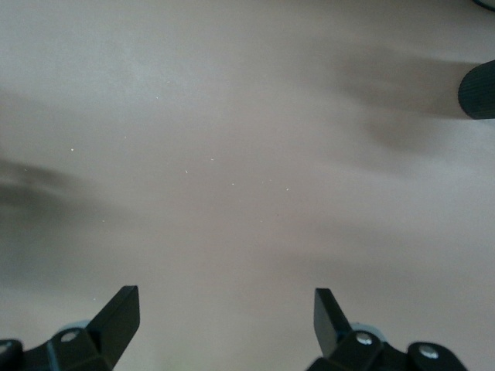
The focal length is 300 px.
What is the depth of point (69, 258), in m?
0.595
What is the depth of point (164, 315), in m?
0.612
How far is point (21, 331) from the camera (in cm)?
62.7
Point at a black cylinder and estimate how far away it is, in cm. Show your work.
Location: (476, 89)
Edges: (476, 66), (476, 119)
Size in the image = 119 - 66 = 53 px
Real size: about 8.5 cm
Depth = focal length * real size / size in the image = 300 * 8.5 / 53 = 48.1 cm
